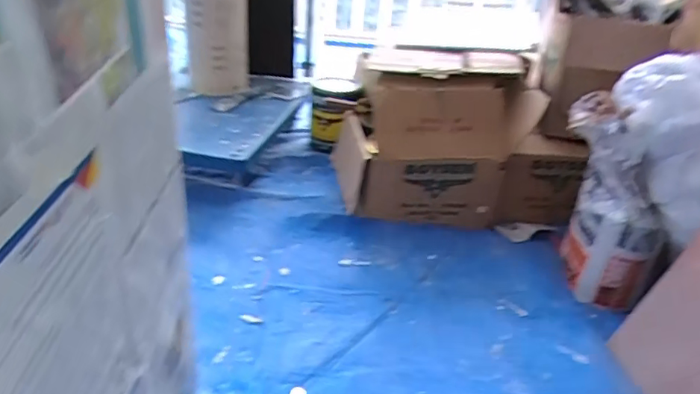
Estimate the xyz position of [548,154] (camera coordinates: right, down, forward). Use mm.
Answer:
(501, -108, 1375)

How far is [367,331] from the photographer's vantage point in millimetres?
1087

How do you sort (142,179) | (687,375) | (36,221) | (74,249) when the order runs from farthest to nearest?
1. (687,375)
2. (142,179)
3. (74,249)
4. (36,221)

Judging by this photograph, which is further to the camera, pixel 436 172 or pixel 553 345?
pixel 436 172

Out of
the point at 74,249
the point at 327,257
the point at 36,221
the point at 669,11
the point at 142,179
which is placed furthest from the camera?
the point at 669,11

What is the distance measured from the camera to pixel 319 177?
162.0 cm

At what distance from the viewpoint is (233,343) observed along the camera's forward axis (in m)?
1.03

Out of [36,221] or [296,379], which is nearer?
[36,221]

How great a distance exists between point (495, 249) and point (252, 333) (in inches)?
24.44

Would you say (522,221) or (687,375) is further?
(522,221)

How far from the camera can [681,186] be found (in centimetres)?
105.5

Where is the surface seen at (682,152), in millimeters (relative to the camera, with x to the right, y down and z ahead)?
(641, -86, 1054)

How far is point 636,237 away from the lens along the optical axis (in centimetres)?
110.6

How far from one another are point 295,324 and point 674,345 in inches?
27.05

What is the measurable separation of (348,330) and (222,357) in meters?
0.25

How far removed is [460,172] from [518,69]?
33.8cm

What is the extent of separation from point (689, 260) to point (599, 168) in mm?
281

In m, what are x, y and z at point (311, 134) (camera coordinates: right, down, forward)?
(-0.126, -0.204, 1.787)

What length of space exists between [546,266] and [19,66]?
4.011ft

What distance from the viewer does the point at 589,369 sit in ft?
3.42

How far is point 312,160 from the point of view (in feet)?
5.75

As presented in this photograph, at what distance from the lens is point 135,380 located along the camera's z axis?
1.662ft

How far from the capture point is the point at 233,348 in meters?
1.02
